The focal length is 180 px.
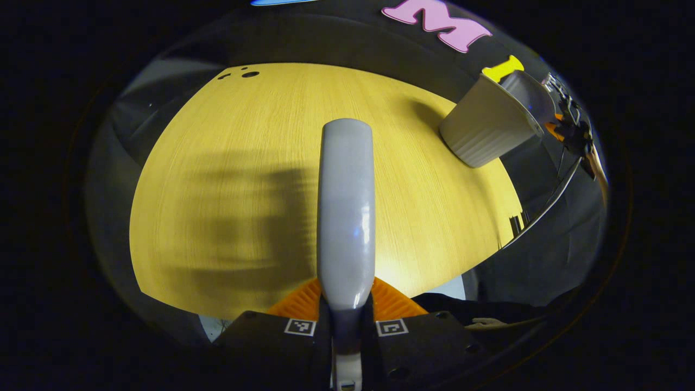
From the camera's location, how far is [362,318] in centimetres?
7.7

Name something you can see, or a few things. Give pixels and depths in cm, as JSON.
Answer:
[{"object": "small broom", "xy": [346, 212], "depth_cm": 9.3}, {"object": "yellow wood-grain desktop", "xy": [228, 163], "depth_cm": 19.1}, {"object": "white ribbed plastic garbage bin", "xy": [486, 133], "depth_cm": 23.9}]

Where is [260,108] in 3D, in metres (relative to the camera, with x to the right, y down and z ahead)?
(-0.156, -0.186, 0.247)

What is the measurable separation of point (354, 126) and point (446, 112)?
1.798 feet

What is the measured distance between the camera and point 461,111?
27.2 cm

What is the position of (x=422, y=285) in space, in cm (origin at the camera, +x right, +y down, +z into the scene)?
(10.6, 13.8, 20.0)

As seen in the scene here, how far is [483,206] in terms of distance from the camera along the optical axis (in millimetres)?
308

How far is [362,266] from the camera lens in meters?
0.088

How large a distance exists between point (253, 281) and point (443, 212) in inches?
11.71

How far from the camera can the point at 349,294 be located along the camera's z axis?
84 mm

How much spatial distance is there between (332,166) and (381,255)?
15.4 centimetres

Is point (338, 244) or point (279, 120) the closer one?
point (338, 244)

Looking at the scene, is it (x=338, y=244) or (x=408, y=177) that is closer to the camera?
(x=338, y=244)

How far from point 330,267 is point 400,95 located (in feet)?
1.718

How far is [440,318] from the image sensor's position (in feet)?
0.199

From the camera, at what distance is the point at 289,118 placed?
0.828ft

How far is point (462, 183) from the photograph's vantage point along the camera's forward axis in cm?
30.9
